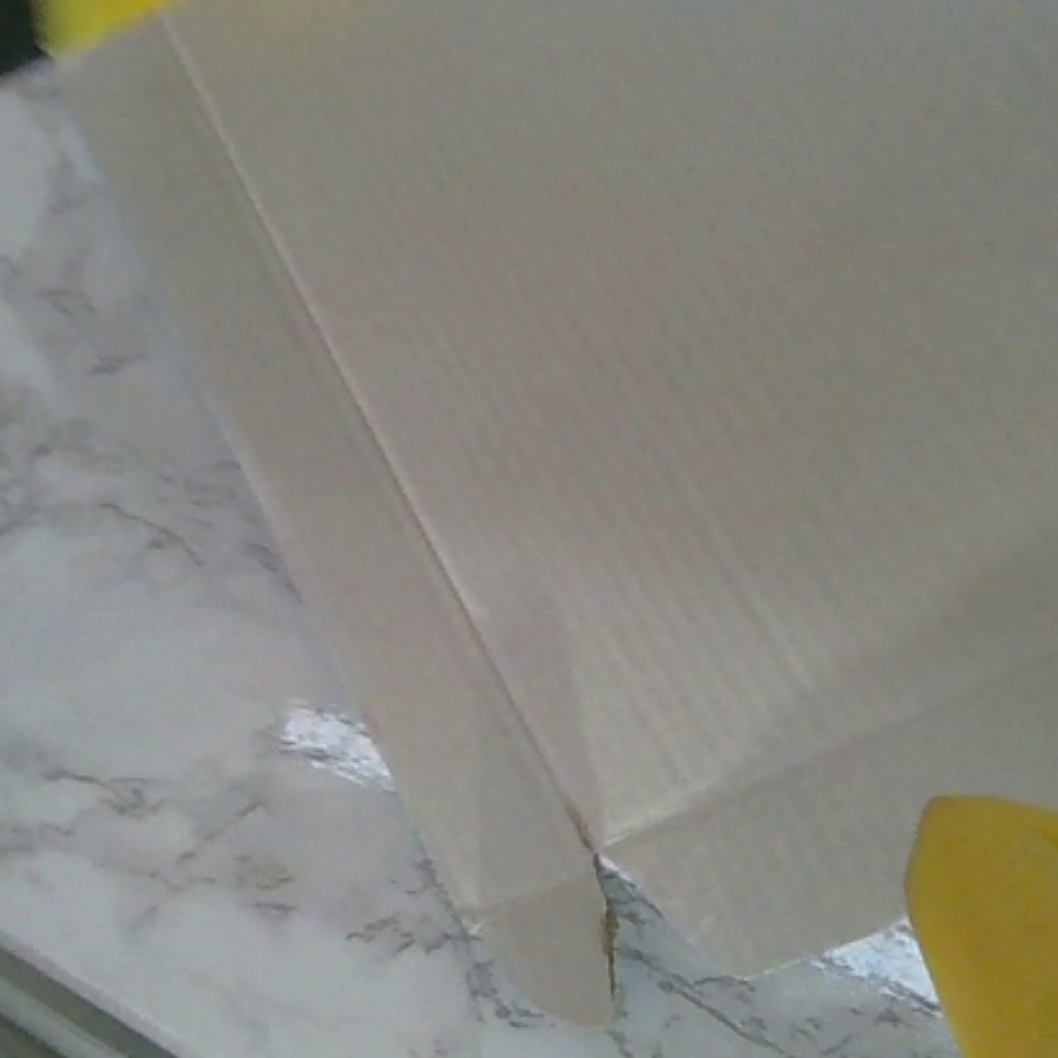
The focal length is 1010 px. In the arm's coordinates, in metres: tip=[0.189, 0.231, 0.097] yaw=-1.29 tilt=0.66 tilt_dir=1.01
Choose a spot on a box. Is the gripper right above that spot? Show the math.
Box: pixel (681, 240)
Spot straight below the gripper: (651, 693)
Gap right in the image ≈ 0.007 m
Gap up in the image ≈ 0.075 m
Image right, in the arm's axes = (cos(yaw), sin(yaw)) = (cos(-1.29), sin(-1.29)) = (0.277, -0.961)
Image up, in the arm's axes = (-sin(yaw), cos(yaw)) = (0.961, 0.277)
Move = gap right × image right + gap up × image up = 0.007 × (0.277, -0.961) + 0.075 × (0.961, 0.277) = (0.074, 0.014) m
Goal = tip + move = (0.189, 0.231) + (0.074, 0.014) = (0.263, 0.245) m
Distance to move = √(0.074² + 0.014²) = 0.075 m
Lined up (within 0.02 m)? 0.075 ≥ 0.02, so no
